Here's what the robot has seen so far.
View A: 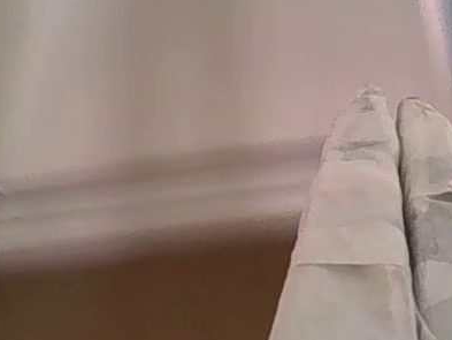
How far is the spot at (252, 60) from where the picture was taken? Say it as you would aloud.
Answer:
one hundred eleven centimetres
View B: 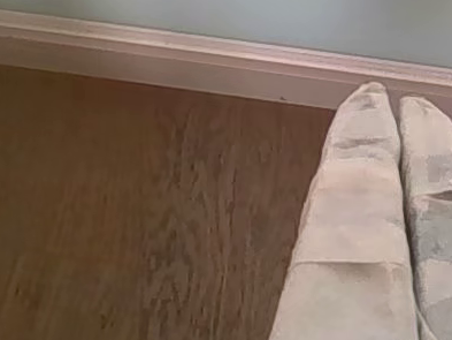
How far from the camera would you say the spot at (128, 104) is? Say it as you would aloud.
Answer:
eighty-nine centimetres
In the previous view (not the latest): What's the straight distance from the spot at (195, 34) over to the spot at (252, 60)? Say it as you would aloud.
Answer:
eleven centimetres
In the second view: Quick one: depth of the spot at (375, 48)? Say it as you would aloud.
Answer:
seventy-eight centimetres
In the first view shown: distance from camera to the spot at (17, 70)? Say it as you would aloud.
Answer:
one hundred twenty-four centimetres
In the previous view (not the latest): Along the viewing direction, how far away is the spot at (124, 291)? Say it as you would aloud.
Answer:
one hundred ten centimetres
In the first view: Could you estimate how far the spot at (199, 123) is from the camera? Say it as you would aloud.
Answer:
one hundred nine centimetres
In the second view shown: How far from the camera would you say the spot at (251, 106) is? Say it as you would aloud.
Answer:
eighty-nine centimetres
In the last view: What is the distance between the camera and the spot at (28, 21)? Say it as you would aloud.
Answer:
eighty-six centimetres
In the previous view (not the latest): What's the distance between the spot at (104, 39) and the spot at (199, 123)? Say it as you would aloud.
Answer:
twenty-five centimetres
